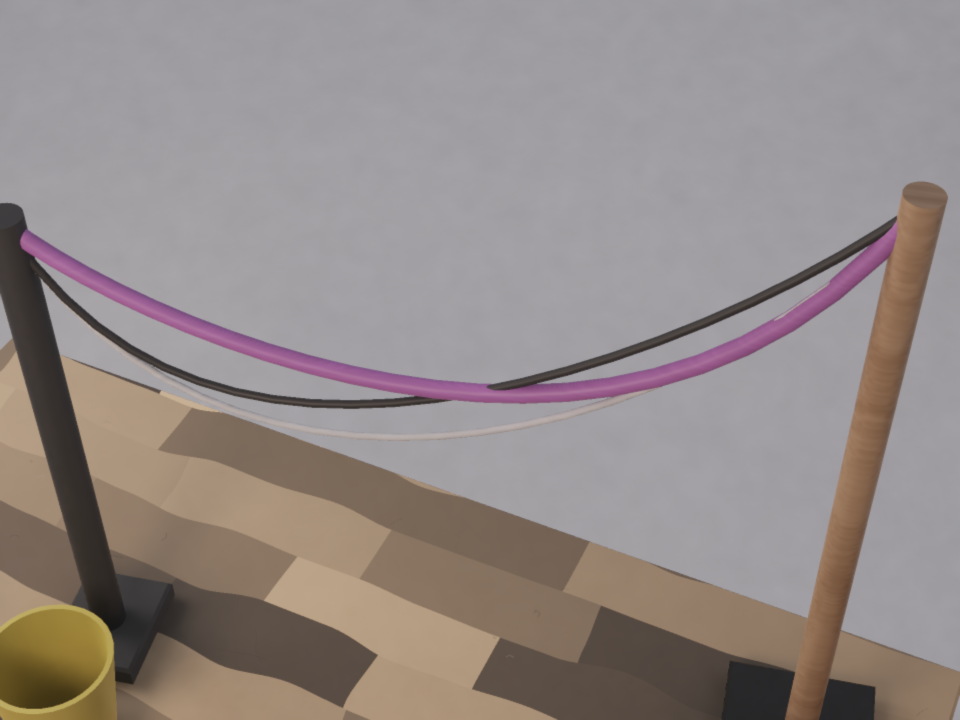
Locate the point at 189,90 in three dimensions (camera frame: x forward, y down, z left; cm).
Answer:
(278.2, -47.1, 50.8)

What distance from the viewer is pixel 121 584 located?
100.9 centimetres

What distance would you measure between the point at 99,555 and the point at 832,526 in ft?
1.403

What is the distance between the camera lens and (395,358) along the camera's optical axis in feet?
7.491

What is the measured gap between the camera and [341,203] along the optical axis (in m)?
2.546

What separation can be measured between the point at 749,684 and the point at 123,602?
1.279ft

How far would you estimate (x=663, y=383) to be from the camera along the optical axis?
74.3cm

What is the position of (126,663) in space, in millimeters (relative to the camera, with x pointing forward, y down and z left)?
(965, 184, 214)

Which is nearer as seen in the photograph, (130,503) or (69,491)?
(69,491)

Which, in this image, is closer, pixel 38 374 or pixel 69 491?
pixel 38 374

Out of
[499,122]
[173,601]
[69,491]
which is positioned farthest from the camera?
[499,122]

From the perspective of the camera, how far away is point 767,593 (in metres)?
1.972

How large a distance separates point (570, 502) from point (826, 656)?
123.9cm

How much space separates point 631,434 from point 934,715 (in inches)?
48.23

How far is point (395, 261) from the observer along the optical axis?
8.008 feet

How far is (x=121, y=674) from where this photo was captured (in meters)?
0.964

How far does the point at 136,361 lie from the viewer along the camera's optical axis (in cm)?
82.0

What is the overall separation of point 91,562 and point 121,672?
0.075 meters

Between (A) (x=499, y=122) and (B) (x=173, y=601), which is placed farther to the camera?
(A) (x=499, y=122)

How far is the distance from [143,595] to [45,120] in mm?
1880

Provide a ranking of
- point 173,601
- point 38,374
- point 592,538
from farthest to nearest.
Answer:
point 592,538, point 173,601, point 38,374

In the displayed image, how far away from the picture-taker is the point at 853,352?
7.507 feet

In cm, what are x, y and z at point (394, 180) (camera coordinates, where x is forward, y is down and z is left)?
(259.0, -29.2, 13.9)
